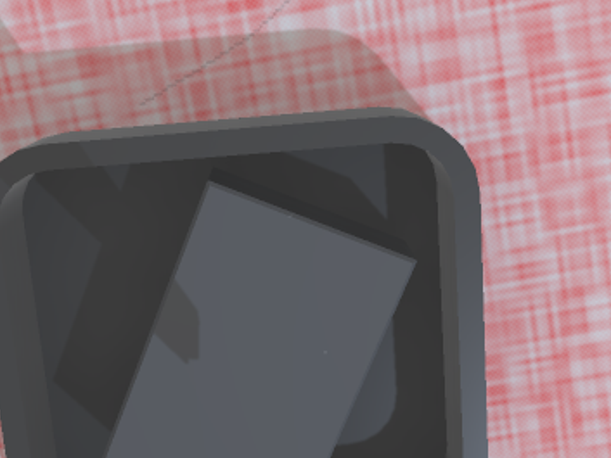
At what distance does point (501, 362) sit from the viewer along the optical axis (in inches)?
8.83

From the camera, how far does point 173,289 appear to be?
0.633ft

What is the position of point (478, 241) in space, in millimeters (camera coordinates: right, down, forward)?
(36, 3, 194)

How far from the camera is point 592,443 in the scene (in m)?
0.230

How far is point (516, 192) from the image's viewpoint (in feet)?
0.707

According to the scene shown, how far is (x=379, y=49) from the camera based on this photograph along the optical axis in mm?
207

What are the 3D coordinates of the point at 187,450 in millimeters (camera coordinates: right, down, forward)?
(-26, 49, 201)

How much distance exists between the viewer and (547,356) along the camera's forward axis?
0.225 metres

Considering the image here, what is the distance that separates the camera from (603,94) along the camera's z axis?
0.694ft

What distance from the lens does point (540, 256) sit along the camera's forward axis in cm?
21.9
